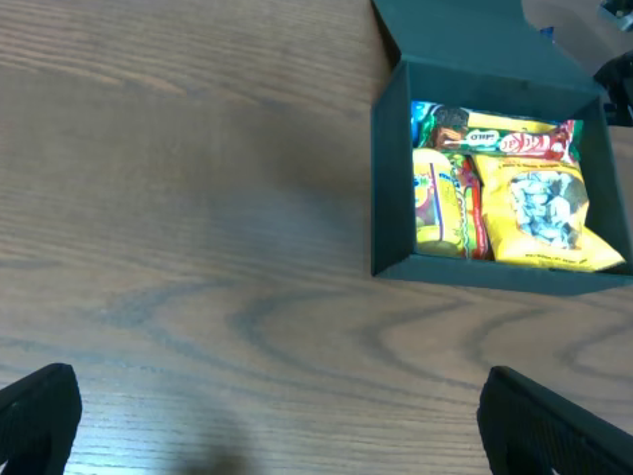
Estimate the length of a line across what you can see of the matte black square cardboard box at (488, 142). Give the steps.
Physical span: about 21.5 cm
Edge pixels: (372, 143), (609, 141)
Span in the image = sqrt((609 - 372)^2 + (143 - 141)^2) = 237 px
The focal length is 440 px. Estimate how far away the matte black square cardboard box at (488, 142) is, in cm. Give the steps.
Depth = focal length * physical span / span in the image = 440 * 21.5 / 237 = 39.9 cm
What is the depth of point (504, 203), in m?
0.383
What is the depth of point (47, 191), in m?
0.379
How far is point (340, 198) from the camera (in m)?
0.419
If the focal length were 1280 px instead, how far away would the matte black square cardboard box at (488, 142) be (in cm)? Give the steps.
Depth = focal length * physical span / span in the image = 1280 * 21.5 / 237 = 116.1 cm
